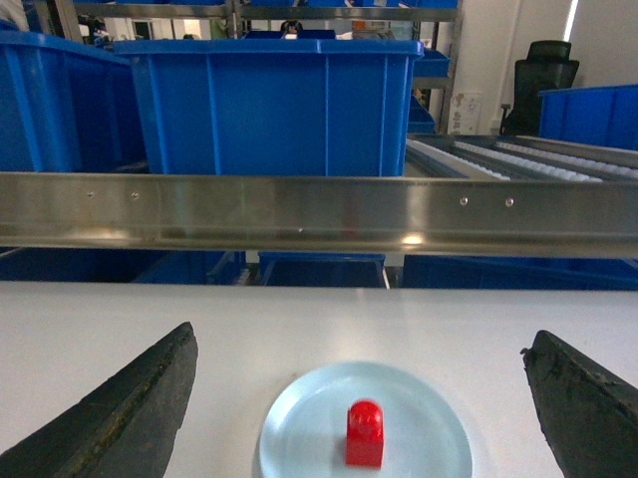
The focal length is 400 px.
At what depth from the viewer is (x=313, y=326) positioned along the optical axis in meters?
0.501

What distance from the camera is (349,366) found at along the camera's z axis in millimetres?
419

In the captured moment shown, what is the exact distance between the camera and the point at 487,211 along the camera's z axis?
19.37 inches

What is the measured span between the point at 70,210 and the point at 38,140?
0.294 feet

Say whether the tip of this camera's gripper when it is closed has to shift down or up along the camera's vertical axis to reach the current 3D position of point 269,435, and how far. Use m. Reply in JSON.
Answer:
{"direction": "down", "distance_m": 0.143}

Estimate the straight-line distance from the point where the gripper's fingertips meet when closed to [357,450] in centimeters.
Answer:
27.0

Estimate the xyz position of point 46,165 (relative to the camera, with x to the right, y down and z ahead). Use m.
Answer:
(-0.342, -0.101, 0.488)

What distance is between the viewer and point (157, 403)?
3.11 inches

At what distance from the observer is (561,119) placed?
1061mm

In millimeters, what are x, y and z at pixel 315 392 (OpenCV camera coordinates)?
(-9, 146, 399)

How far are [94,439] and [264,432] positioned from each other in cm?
31.1

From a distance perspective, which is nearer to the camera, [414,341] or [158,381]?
[158,381]

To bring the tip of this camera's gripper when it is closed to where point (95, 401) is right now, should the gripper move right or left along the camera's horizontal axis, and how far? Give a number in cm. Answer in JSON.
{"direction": "left", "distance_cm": 5.0}

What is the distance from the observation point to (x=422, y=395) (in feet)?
1.287

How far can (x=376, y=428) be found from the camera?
31.8cm

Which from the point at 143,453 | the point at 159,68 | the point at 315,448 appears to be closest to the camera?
the point at 143,453

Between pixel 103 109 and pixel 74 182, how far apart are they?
0.116 meters

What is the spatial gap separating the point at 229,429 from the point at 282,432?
5.0 cm

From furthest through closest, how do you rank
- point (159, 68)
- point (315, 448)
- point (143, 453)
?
point (159, 68) > point (315, 448) > point (143, 453)

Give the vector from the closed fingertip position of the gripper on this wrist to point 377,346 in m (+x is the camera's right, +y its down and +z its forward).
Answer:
(0.053, 0.094, 0.367)

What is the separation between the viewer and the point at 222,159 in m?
0.479

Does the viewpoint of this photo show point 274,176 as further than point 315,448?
Yes

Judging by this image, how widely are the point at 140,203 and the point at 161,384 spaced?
0.476 m

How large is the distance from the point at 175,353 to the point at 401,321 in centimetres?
45.2

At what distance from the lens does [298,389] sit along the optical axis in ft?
1.286

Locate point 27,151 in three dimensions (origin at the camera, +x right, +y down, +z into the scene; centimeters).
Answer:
(-35.4, -11.4, 47.3)
